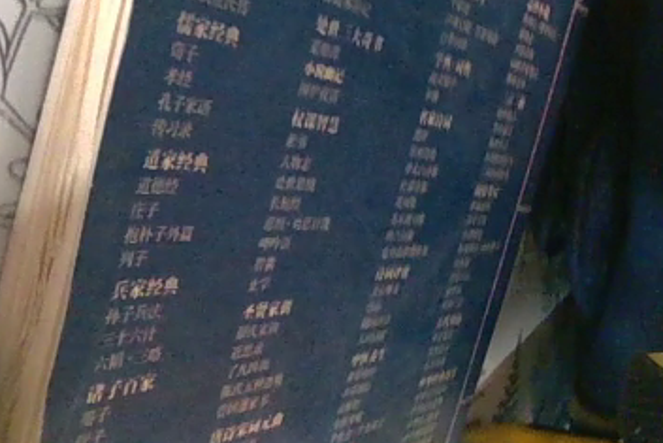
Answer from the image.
i need the depth for the cream page block at x=68, y=234
A rough figure will do. 88 mm
How far left or right should I steer the arm to line up with the cream page block at x=68, y=234? A rough figure will do. left 28 mm
